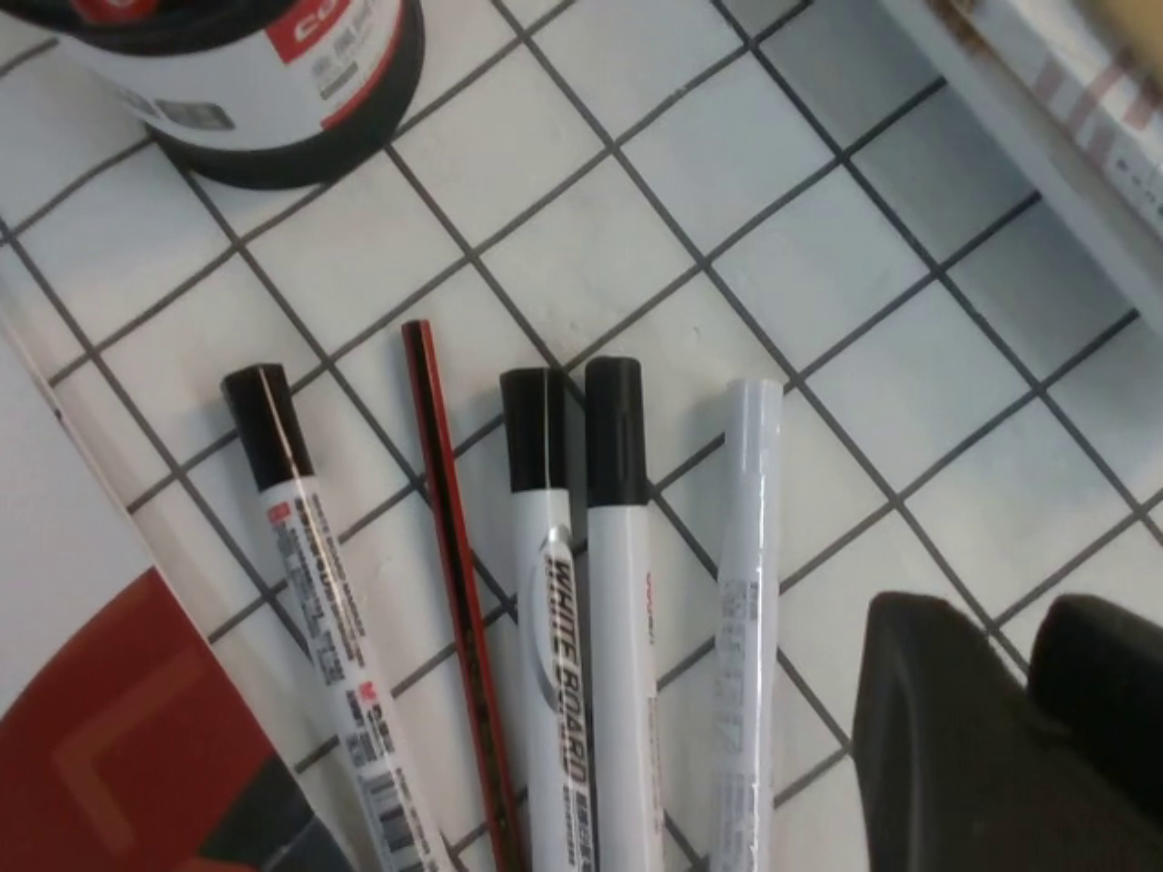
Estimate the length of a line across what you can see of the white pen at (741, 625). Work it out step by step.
Actual size ≈ 1.3 cm
Edges: (720, 625), (775, 626)
Size in pixels = √((775 − 720)² + (626 − 625)²) = 55 px
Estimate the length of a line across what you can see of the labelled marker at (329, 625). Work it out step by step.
Actual size ≈ 1.3 cm
Edges: (307, 633), (360, 615)
Size in pixels = √((360 − 307)² + (633 − 615)²) = 56 px
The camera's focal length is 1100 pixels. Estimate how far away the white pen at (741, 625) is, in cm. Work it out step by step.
Distance from the camera = focal length × actual size ÷ size in pixels = 1100 × 1.3 ÷ 55 = 26.0 cm
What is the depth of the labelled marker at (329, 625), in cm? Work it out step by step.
Distance from the camera = focal length × actual size ÷ size in pixels = 1100 × 1.3 ÷ 56 = 25.5 cm
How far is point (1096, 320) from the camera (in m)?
0.283
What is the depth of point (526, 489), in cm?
27.0
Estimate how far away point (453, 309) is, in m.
0.291
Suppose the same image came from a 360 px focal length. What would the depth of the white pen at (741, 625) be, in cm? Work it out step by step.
Distance from the camera = focal length × actual size ÷ size in pixels = 360 × 1.3 ÷ 55 = 8.5 cm
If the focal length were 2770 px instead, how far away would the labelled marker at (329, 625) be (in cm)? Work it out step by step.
Distance from the camera = focal length × actual size ÷ size in pixels = 2770 × 1.3 ÷ 56 = 64.3 cm
